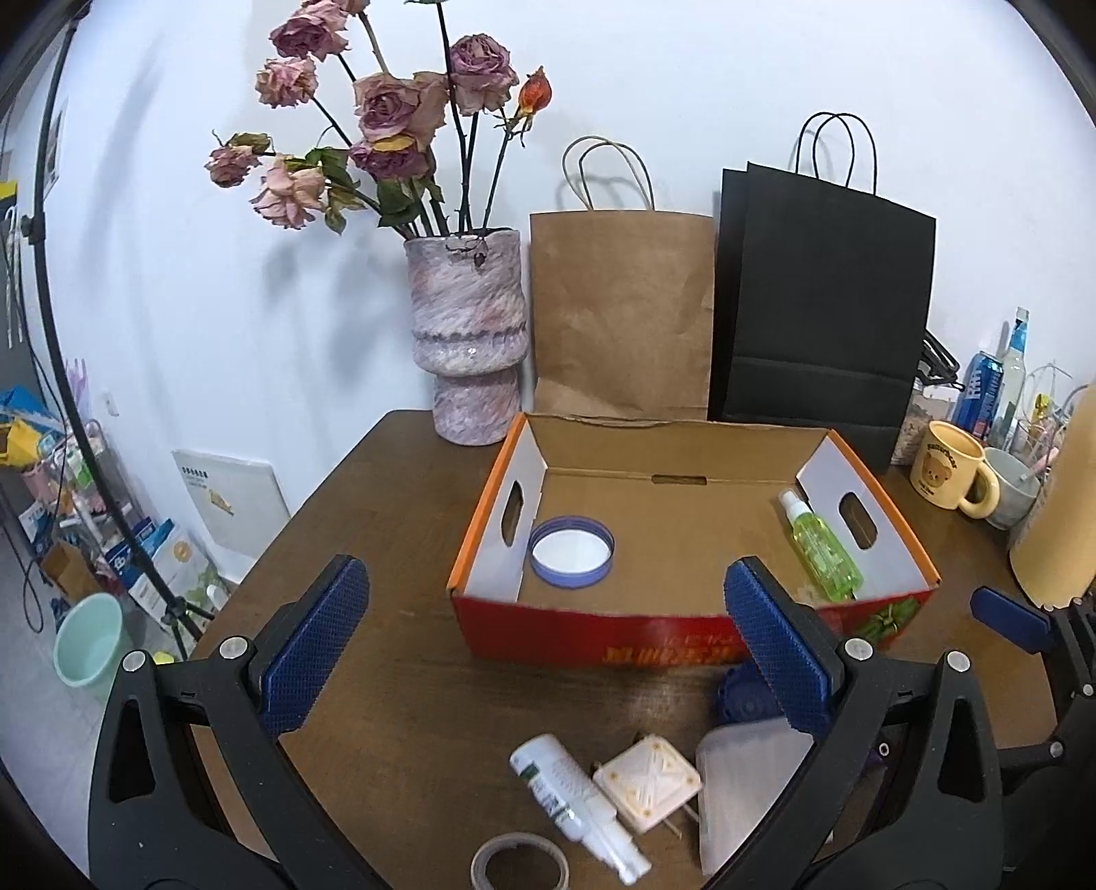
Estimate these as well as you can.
Query: Hey, how would you shift the mottled pink vase at [470, 328] so it ends up where the cardboard box at [686, 496] is? Use the camera's left/right, up/down and forward/back. (in centimeters) Roughly is fine.
Result: right: 21 cm; down: 16 cm; back: 1 cm
Query: To get the black paper bag at [823, 270] over to the round blue-rimmed container at [588, 567], would it have to go right or left in the image?
Result: left
Query: Horizontal direction for moving the black paper bag at [823, 270] to the brown paper bag at [618, 283]? (left/right)
Result: left
Query: Is the round blue-rimmed container at [588, 567] located up or down from the mottled pink vase, as seen in the picture?
Result: down
Query: Is the mottled pink vase narrow enough to fit between fingers with a 8 cm opening?
Result: no
